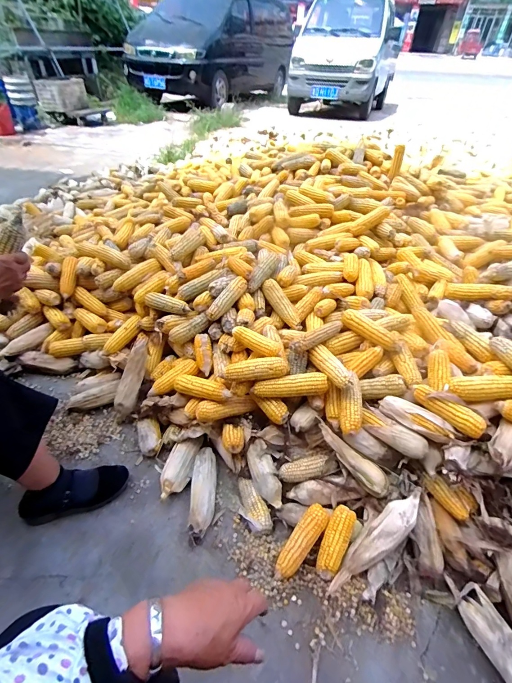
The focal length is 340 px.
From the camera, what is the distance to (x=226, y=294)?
97.7 centimetres

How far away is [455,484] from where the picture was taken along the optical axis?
75.8 centimetres

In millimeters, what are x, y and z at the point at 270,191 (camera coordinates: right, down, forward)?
(68, -697, 1578)

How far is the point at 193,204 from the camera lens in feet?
5.39

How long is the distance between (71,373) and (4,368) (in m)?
0.21

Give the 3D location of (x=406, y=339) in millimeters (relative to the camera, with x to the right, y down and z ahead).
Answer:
(411, -4, 925)

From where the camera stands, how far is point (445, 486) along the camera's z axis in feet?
2.48

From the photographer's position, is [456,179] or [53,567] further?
[456,179]

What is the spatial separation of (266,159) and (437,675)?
6.882 feet

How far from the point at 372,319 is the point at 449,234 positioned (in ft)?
2.36

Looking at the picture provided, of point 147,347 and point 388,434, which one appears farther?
point 147,347

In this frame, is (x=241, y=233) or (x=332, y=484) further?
(x=241, y=233)

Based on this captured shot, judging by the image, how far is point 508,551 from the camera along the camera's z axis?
0.67 meters

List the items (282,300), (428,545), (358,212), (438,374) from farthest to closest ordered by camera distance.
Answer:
(358,212)
(282,300)
(438,374)
(428,545)

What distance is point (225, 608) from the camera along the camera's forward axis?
1.155 feet

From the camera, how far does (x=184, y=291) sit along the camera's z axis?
1.05 m

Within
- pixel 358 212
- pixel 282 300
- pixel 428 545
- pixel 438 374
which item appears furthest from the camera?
pixel 358 212

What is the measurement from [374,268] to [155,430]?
874 millimetres

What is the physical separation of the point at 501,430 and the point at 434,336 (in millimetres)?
296

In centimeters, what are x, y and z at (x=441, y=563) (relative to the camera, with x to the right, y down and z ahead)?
(38.7, 46.2, 70.7)

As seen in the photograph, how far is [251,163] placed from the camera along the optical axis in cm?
190.6

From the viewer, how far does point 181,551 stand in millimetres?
765

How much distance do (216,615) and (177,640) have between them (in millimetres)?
48
